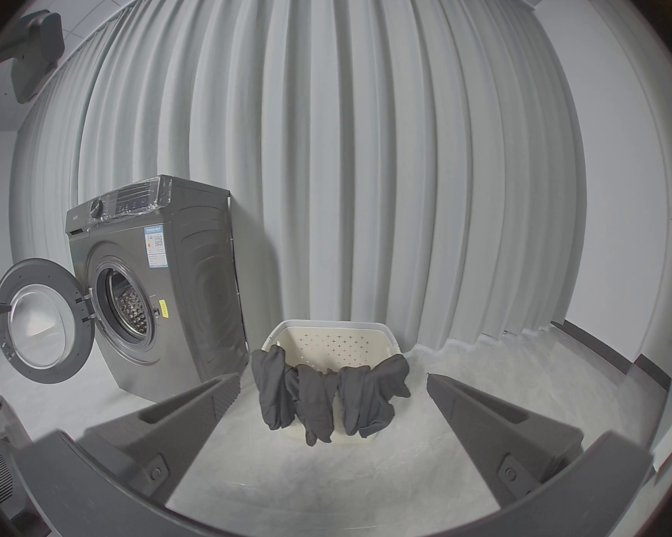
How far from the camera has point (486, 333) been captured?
107.4cm

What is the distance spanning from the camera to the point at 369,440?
532mm

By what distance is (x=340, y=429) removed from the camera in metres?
0.495

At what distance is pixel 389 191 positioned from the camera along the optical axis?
81.7 cm

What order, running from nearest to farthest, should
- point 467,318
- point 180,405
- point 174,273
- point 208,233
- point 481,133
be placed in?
point 180,405 → point 174,273 → point 208,233 → point 481,133 → point 467,318

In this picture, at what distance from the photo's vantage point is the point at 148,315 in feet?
1.512

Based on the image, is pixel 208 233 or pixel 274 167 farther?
pixel 274 167

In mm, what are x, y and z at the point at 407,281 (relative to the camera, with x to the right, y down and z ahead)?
(339, 59, 928)

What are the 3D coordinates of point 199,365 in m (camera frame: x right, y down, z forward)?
(-0.435, 0.310, 0.521)

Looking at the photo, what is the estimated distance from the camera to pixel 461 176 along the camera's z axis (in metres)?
0.783

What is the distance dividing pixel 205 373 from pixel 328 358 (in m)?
0.446

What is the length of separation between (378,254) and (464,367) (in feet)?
2.481

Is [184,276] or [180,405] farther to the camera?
[184,276]

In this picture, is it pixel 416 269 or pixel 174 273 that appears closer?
pixel 174 273

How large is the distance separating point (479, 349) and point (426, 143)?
1157 mm

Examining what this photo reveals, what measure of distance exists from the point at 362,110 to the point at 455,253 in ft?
2.509

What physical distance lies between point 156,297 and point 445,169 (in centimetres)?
120.9

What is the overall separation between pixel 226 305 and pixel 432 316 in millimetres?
995

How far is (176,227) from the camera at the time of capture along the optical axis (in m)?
0.447

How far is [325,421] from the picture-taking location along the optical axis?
16.16 inches

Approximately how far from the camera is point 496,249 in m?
0.869

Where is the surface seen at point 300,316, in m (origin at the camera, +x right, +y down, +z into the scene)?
(-0.176, 0.241, 0.970)

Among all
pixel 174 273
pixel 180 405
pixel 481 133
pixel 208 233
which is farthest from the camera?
pixel 481 133
